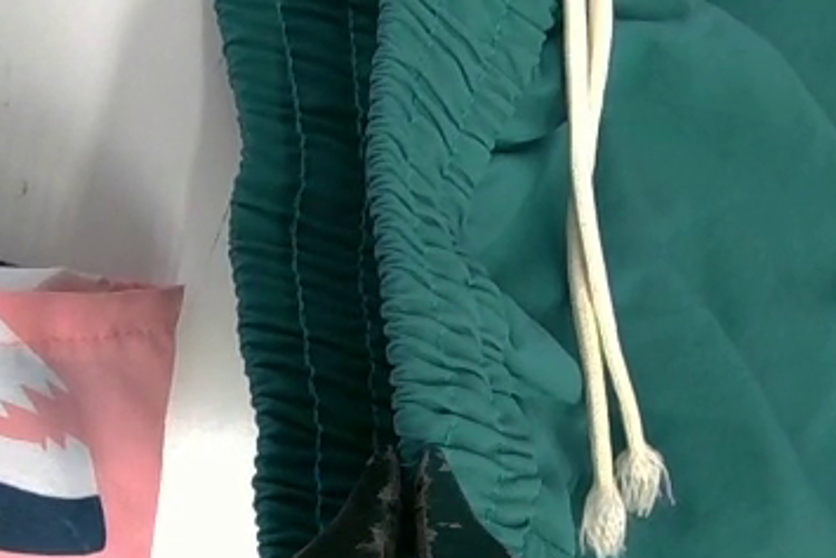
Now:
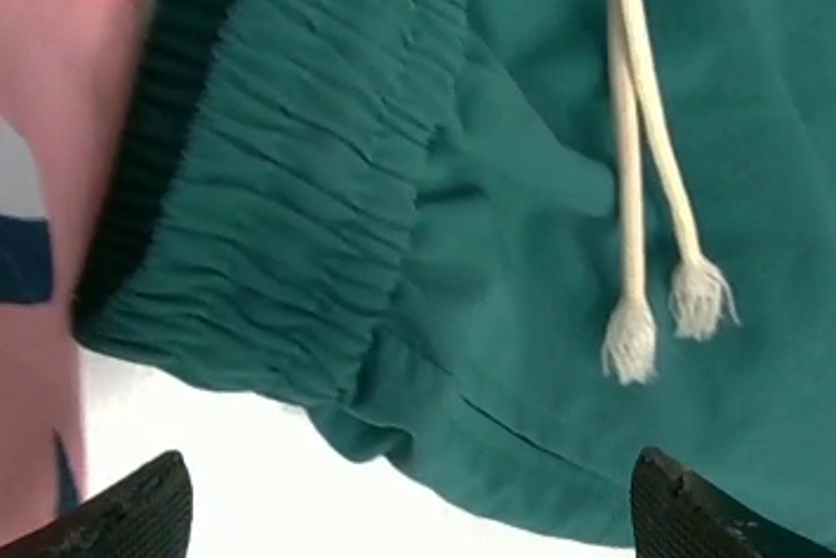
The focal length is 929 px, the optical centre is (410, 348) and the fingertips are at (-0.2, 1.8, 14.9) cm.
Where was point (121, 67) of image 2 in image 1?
[163, 377]
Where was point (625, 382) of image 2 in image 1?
out of view
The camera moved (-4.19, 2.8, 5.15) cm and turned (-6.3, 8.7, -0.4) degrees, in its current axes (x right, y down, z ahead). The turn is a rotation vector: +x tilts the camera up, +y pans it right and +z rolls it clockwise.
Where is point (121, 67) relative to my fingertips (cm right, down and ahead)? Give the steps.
Match in image 1: (163, 377)
Lens distortion: small
Without the rotation = (163, 377) rotated by (6.3, -8.7, 0.4) degrees = (3, 271)
Shift in y = 271 - 67 = 204 px
Pixels from centre = 271 - 348 = -77 px
Depth = (focal length * move down - pixels from centre * move ahead) / shift = (929 * 2.8 - (-77) * 5.15) / 204 = (2601.2 - (-396.55)) / 204 = 2997.75 / 204 = 14.7 cm
Right of the camera = (x - centre x) * depth / focal length = (121 - 410) * 14.7 / 929 = -4.6 cm
Down from the camera = (y - centre y) * depth / focal length = (67 - 348) * 14.7 / 929 = -4.4 cm
From the fingertips = (right, down, depth) - fingertips = (-4.6, -4.4, 14.7) - (-0.2, 1.8, 14.9) = (-4.4, -6.2, -0.2) cm
Would closing now pinch that exact spot? no
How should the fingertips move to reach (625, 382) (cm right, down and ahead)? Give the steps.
Match in image 1: out of view, so can't triangulate
Depth by eye ~ 21.5 cm
Right of the camera = (x - centre x) * depth / focal length = (625 - 410) * 21.5 / 929 = 5.0 cm
Down from the camera = (y - centre y) * depth / focal length = (382 - 348) * 21.5 / 929 = 0.8 cm
From the fingertips = (right, down, depth) - fingertips = (5.0, 0.8, 21.5) - (-0.2, 1.8, 14.9) = (5.2, -1.0, 6.6) cm
Would closing now pinch that exact spot? no
